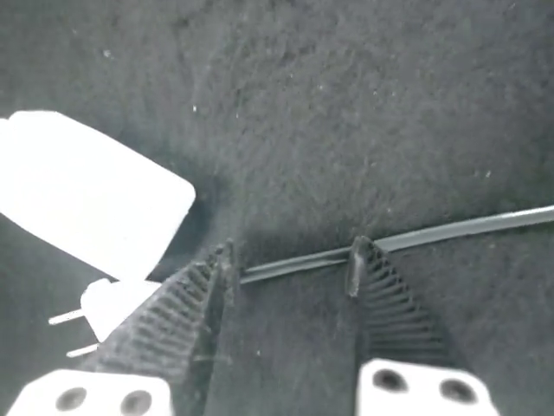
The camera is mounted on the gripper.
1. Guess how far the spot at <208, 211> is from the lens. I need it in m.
0.123
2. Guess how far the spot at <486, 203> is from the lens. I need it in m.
0.121
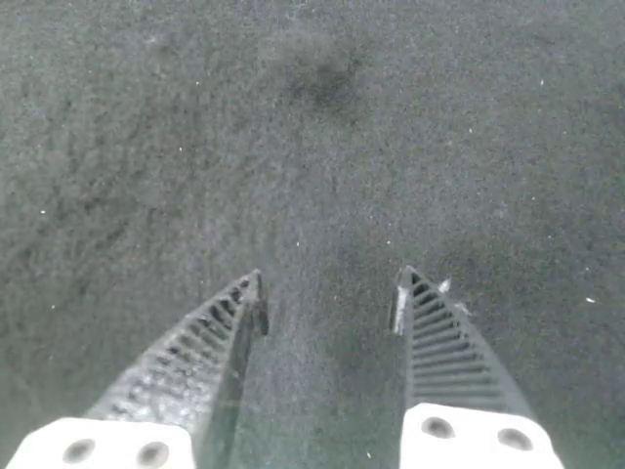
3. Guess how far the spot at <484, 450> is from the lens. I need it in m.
0.074
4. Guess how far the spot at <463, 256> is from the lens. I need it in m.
0.152
